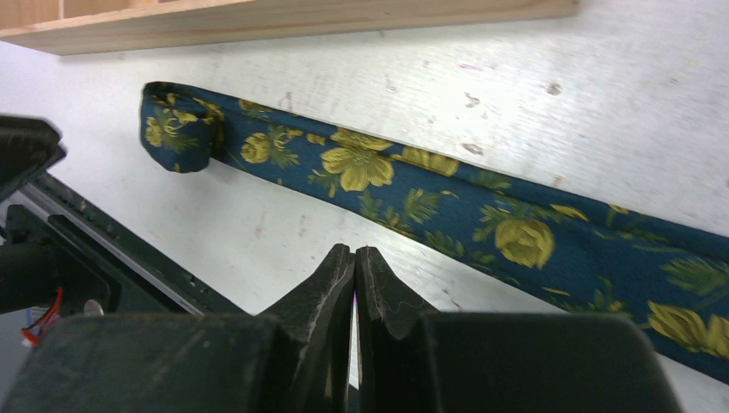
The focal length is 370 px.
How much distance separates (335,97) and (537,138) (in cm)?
11.5

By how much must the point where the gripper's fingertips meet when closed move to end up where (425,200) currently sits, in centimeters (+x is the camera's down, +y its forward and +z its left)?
(-2.1, 3.7, -3.5)

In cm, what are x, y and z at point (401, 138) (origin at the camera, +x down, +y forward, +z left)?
(-3.7, 20.6, -2.2)

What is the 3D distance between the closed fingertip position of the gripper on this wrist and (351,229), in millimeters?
74

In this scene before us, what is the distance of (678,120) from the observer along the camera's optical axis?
0.497 feet

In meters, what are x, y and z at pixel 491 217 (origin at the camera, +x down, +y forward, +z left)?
(0.005, 0.173, -0.060)

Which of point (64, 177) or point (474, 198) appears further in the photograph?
point (64, 177)

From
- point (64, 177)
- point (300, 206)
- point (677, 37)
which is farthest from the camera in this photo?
point (64, 177)

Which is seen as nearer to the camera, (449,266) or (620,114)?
(620,114)

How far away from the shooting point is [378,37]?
0.689 feet

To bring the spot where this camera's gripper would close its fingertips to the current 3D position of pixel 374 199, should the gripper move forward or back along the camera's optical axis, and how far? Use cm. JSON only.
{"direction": "forward", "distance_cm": 4.9}

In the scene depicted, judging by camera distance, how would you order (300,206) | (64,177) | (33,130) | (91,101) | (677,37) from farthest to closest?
(64,177)
(91,101)
(300,206)
(33,130)
(677,37)

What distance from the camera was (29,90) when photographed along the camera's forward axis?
394mm

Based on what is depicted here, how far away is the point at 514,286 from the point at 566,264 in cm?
2.5

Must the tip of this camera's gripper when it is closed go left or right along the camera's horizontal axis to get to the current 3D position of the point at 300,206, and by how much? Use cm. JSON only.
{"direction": "left", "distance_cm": 3.6}

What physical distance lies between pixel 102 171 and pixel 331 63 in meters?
0.254

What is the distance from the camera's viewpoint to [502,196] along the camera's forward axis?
174 mm

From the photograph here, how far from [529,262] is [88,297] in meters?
0.377

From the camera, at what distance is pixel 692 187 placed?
150 millimetres

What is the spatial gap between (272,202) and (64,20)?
20.4cm

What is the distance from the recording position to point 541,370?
31 mm

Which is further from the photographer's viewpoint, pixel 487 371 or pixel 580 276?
pixel 580 276

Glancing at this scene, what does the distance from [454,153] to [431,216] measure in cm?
3.6

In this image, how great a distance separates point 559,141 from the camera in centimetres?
17.2

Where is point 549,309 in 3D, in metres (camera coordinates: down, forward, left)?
(0.049, 0.176, -0.089)

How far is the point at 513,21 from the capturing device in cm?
17.8

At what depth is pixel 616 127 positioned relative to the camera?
16.1cm
